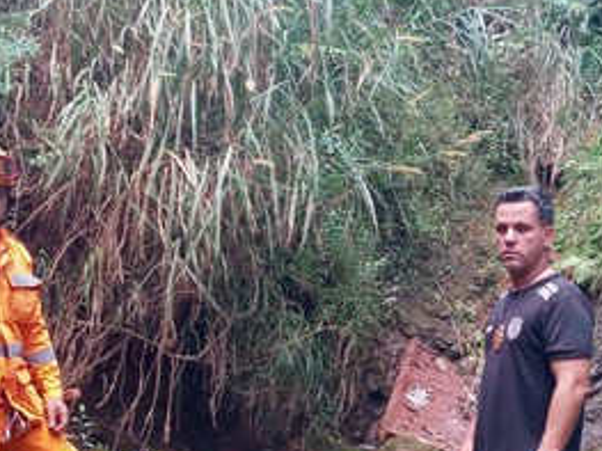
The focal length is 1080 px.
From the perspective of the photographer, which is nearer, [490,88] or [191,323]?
[191,323]

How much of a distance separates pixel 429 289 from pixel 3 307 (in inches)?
165

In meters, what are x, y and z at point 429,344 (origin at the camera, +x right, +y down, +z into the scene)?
(0.87, 0.81, 7.33)

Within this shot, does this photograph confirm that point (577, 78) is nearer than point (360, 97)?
No

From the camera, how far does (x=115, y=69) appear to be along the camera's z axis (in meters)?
6.40

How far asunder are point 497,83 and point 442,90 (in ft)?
2.02

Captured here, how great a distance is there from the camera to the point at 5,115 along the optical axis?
626 cm

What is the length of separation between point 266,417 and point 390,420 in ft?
2.55

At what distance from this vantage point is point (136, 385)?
6.33 metres

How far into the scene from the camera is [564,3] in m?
9.46

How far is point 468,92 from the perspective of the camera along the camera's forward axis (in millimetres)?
8655

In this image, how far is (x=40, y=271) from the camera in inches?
237

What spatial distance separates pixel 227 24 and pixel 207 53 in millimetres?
206

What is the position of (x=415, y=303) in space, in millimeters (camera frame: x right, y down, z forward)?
(802, 545, 7544)

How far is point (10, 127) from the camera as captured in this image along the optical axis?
622 cm

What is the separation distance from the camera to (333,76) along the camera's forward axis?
269 inches

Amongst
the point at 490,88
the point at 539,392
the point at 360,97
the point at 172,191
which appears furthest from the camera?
the point at 490,88

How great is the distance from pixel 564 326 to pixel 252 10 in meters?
3.53

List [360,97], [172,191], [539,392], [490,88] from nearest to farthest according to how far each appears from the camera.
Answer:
[539,392], [172,191], [360,97], [490,88]

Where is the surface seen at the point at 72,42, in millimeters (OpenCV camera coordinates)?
(-1319, -1059, 6433)

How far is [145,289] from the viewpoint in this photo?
238 inches

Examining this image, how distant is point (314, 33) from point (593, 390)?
8.99ft

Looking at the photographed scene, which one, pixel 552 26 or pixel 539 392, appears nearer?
pixel 539 392
